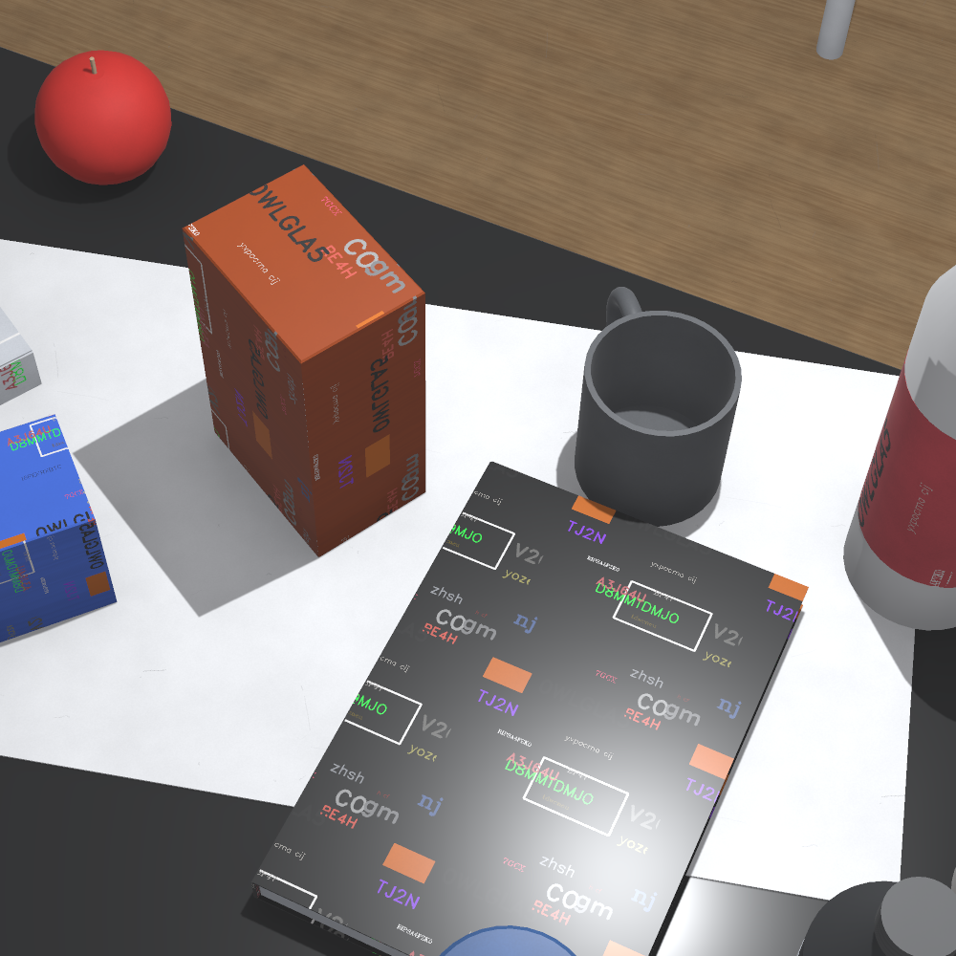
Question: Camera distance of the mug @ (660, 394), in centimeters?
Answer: It's about 99.3 centimeters away.

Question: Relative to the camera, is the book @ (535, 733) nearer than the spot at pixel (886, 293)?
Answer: yes

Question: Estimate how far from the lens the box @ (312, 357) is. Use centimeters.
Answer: Its depth is about 82.4 centimeters.

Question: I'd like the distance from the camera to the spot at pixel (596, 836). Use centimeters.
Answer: I'd estimate 85.4 centimeters.

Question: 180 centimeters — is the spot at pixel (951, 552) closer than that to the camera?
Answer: yes

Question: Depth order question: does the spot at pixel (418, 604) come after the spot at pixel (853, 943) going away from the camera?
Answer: yes

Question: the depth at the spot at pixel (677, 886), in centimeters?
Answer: About 84.2 centimeters.

